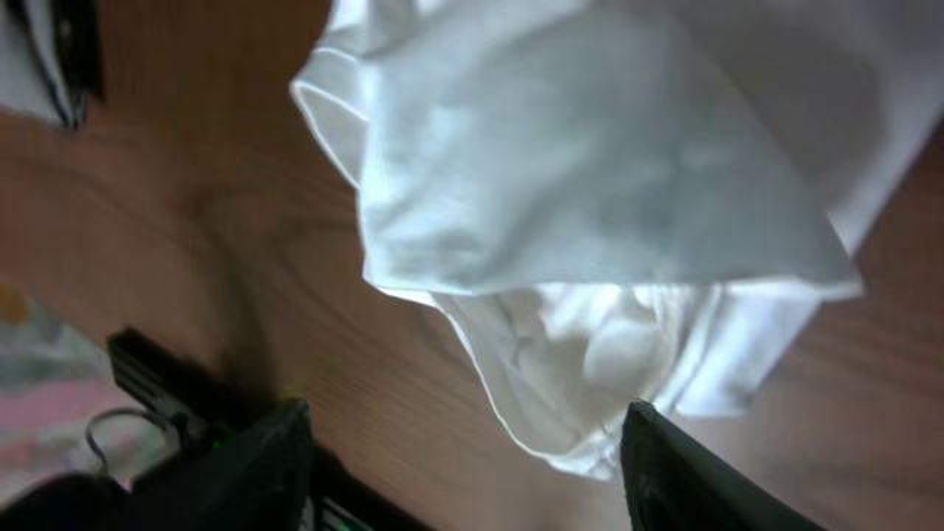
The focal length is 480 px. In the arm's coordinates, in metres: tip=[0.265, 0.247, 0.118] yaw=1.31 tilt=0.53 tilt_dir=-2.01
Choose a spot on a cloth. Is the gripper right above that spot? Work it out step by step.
Cloth: at (598, 152)
Where the gripper would land: (601, 283)
Offset right in the image: about 0.009 m
Offset up in the image: about 0.053 m
Image right, in the arm's axes = (cos(yaw), sin(yaw)) = (cos(1.31), sin(1.31)) = (0.258, 0.966)
Image up, in the arm's axes = (-sin(yaw), cos(yaw)) = (-0.966, 0.258)
Move = offset right * image right + offset up * image up = 0.009 * (0.258, 0.966) + 0.053 * (-0.966, 0.258) = (-0.049, 0.022) m
Goal = tip + move = (0.265, 0.247) + (-0.049, 0.022) = (0.216, 0.269) m
Distance to move = sqrt((-0.049)^2 + 0.022^2) = 0.054 m
Lined up (within 0.02 m)? 0.054 >= 0.02, so no
